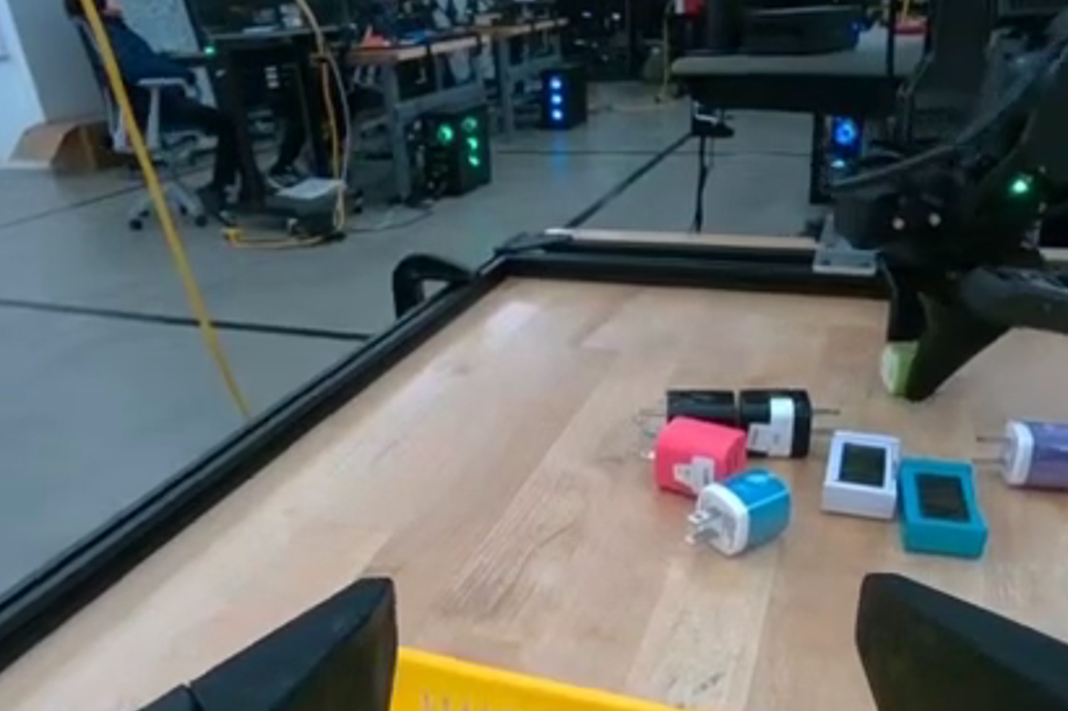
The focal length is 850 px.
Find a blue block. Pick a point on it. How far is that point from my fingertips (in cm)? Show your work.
Where the fingertips would meet: at (624, 604), depth ≈ 11.0 cm
Blue block: at (941, 527), depth ≈ 38.5 cm
Ahead = object depth - fingertip depth = 38.5 - 11.0 = 27.5 cm
Right of the fingertips ≈ 17.1 cm
Down from the fingertips ≈ 1.3 cm
Distance = sqrt(ahead^2 + right^2 + down^2) = sqrt(27.5^2 + 17.1^2 + 1.3^2) = 32.4 cm
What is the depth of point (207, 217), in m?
4.479
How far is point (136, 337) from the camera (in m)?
3.086
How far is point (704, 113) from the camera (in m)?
1.221
